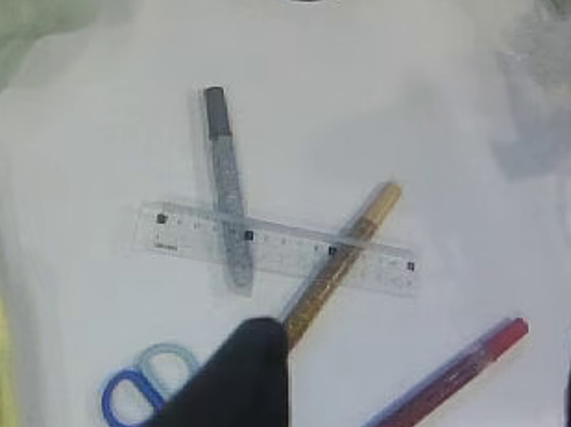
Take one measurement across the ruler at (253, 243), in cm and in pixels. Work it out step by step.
Physical span: about 16.9 cm
Edges: (137, 223), (419, 272)
Span in the image = sqrt((419 - 137)^2 + (272 - 223)^2) = 286 px
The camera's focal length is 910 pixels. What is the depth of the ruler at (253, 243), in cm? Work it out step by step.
Depth = focal length * physical span / span in the image = 910 * 16.9 / 286 = 53.8 cm
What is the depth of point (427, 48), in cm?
63.9
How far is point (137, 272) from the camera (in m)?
0.510
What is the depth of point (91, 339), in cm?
48.9
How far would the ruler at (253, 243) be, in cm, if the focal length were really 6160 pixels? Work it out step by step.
Depth = focal length * physical span / span in the image = 6160 * 16.9 / 286 = 364.0 cm
